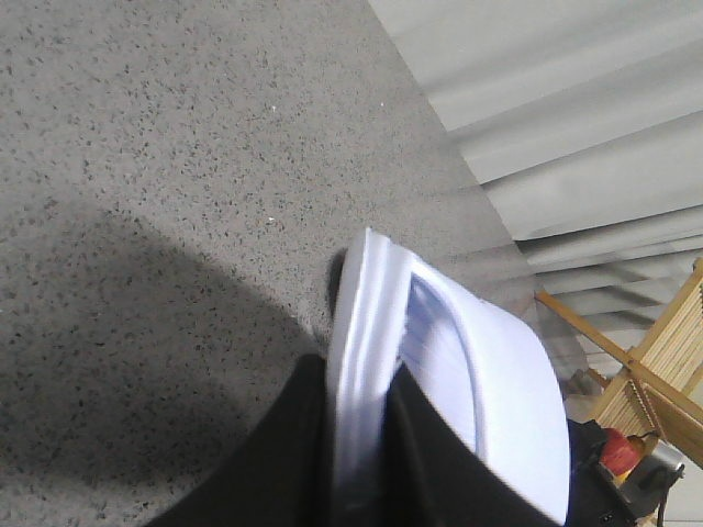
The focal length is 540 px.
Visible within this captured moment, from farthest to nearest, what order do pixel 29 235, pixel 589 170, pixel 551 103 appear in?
pixel 589 170, pixel 551 103, pixel 29 235

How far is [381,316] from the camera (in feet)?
0.325

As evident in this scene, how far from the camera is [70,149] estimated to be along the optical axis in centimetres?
22.6

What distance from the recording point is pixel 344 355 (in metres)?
0.095

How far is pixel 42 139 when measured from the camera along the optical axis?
216 millimetres

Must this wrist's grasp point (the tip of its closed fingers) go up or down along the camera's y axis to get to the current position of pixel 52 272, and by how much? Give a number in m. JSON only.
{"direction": "up", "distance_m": 0.021}

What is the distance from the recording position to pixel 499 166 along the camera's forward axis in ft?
2.511

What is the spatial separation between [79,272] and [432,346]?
0.153 m

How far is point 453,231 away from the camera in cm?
64.6

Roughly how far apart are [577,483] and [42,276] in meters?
0.414

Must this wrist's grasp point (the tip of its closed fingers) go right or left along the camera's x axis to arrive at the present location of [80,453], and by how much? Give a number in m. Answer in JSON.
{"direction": "left", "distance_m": 0.101}

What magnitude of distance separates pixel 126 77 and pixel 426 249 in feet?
1.186

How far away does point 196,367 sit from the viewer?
26.1 centimetres

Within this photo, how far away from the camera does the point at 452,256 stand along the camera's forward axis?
0.624 meters

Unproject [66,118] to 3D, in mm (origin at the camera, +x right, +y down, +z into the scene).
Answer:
(-119, -52, 228)

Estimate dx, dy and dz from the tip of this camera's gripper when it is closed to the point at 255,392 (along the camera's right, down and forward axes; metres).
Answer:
(-0.052, 0.049, 0.177)

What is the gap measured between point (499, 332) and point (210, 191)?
0.659ft

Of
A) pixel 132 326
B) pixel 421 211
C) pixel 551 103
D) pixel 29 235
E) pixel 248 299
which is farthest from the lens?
pixel 551 103

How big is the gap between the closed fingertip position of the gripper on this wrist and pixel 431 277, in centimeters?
3.2

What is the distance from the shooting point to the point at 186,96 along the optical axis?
292mm

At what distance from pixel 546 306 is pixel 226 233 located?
86.6 cm

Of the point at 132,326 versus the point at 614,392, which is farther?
the point at 614,392

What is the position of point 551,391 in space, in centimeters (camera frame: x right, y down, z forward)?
(5.3, 4.0, 14.5)

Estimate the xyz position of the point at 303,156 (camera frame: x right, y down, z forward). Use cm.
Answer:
(-3.4, -6.0, 38.3)

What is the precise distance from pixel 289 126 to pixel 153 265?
0.161 metres

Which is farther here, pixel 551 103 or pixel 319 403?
pixel 551 103

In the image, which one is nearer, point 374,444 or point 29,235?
point 374,444
